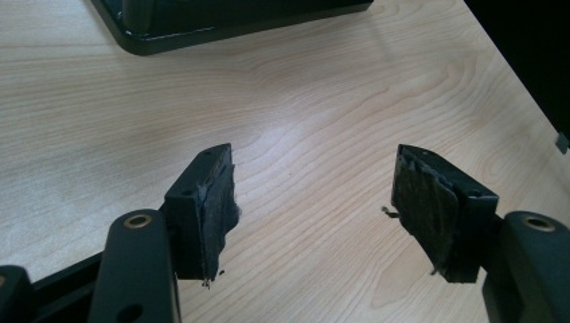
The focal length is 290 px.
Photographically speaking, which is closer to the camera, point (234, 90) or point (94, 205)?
point (94, 205)

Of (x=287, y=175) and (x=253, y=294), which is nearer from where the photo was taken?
(x=253, y=294)

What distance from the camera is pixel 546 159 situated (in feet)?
1.304

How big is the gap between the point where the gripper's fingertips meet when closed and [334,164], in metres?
0.102

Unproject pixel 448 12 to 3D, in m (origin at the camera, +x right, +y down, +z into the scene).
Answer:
(0.246, -0.224, 0.436)

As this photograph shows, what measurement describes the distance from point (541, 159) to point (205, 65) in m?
0.448

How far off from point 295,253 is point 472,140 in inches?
10.35

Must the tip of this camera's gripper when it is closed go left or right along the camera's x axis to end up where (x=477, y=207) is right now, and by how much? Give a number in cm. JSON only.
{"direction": "right", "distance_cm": 3.6}

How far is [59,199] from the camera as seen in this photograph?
0.129 m

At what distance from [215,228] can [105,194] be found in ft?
0.282

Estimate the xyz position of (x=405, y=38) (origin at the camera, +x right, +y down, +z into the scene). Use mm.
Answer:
(141, -145, 340)

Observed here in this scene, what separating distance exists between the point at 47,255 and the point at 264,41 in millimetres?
190

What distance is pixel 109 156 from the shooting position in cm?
14.5

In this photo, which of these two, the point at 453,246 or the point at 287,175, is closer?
the point at 453,246

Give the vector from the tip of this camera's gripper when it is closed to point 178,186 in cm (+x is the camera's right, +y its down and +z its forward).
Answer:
(-3.7, -0.1, -4.0)

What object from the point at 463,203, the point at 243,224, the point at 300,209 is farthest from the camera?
the point at 300,209

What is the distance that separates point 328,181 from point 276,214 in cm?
4.9

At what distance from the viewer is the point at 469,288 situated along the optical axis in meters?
0.230

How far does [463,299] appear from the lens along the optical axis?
222mm

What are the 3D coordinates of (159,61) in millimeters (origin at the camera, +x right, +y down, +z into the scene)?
(-77, -62, 178)

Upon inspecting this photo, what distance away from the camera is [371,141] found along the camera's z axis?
24.1 centimetres

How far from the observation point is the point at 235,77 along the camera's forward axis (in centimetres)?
20.1

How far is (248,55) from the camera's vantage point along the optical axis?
21.4 cm

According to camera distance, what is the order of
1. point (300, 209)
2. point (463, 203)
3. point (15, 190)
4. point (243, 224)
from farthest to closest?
point (300, 209) > point (243, 224) > point (15, 190) > point (463, 203)

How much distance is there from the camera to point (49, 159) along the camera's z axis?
0.133 m

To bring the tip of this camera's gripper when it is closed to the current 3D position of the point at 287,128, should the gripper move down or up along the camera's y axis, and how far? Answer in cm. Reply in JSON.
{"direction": "up", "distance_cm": 3.1}

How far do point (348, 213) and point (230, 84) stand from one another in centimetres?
12.0
